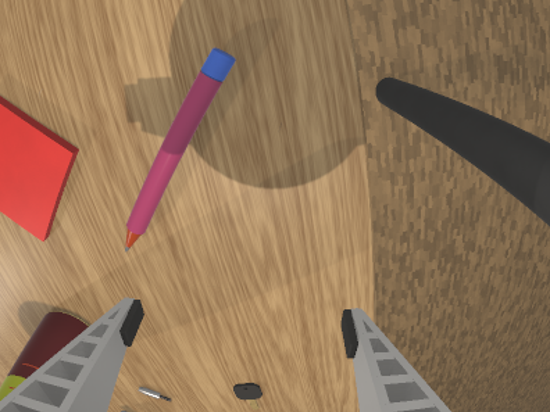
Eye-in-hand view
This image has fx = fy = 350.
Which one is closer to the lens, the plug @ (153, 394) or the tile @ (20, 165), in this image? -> The tile.
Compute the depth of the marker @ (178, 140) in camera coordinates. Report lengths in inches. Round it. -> 7 inches.
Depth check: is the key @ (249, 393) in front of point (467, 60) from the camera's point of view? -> Yep.
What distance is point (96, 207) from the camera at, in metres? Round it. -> 0.22 metres.
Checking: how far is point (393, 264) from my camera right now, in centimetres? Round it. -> 126 centimetres.
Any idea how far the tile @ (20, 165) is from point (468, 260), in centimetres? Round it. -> 146 centimetres.
